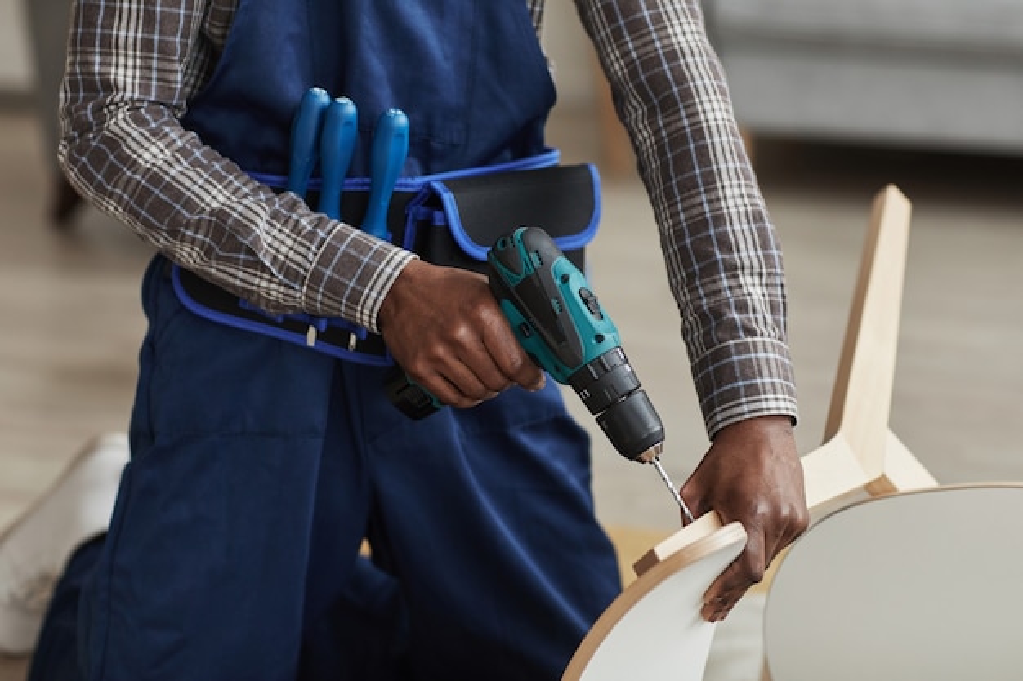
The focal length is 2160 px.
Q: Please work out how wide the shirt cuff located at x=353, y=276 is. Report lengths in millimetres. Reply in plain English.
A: Side to side, the width of the shirt cuff located at x=353, y=276 is about 64 millimetres.
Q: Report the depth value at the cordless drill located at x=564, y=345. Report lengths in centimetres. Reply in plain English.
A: In this image, the depth of the cordless drill located at x=564, y=345 is roughly 155.4 centimetres.
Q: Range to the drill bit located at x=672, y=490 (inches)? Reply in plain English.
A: From the lens, the drill bit located at x=672, y=490 is about 63.7 inches away.
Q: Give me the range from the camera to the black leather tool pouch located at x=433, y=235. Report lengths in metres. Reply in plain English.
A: Seen from the camera, the black leather tool pouch located at x=433, y=235 lies at a depth of 1.781 metres.
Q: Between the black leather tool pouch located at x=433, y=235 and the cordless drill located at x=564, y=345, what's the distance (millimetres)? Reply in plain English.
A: Between the black leather tool pouch located at x=433, y=235 and the cordless drill located at x=564, y=345, the distance is 264 millimetres.
